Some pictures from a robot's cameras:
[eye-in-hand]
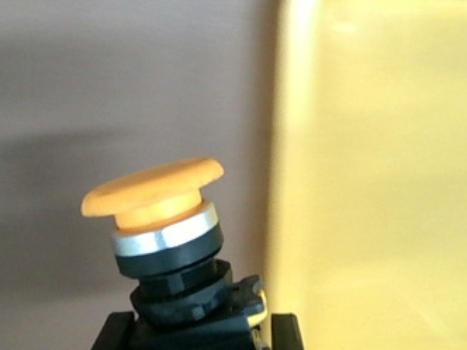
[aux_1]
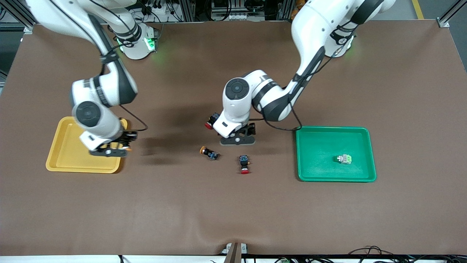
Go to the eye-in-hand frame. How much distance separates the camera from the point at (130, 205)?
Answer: 5.2 inches
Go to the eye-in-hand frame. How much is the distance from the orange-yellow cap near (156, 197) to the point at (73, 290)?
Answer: 6.4 inches
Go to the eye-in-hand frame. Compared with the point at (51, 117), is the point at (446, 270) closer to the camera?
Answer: No
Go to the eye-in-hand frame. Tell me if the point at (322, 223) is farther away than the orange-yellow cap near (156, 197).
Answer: Yes
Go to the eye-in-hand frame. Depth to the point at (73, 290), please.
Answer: 10.8 inches
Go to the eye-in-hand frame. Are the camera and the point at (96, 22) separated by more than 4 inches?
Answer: Yes
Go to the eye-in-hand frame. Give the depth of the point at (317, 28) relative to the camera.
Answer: 10.1 inches
